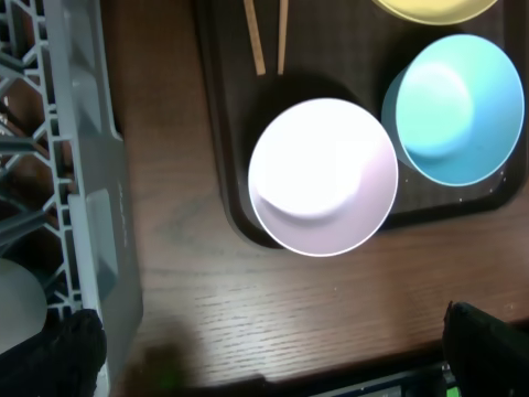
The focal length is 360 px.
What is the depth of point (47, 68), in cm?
25.8
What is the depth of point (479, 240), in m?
0.36
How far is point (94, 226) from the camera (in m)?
0.22
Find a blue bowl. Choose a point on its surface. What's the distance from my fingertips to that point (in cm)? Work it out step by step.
Where the fingertips would meet: at (264, 325), depth ≈ 9.5 cm
Blue bowl: at (459, 105), depth ≈ 33.4 cm
Ahead = object depth − fingertip depth = 33.4 − 9.5 = 23.9 cm
Right of the fingertips ≈ 18.1 cm
Down from the fingertips ≈ -12.2 cm
Total distance = √(ahead² + right² + down²) = √(23.9² + 18.1² + (-12.2)²) = 32.4 cm
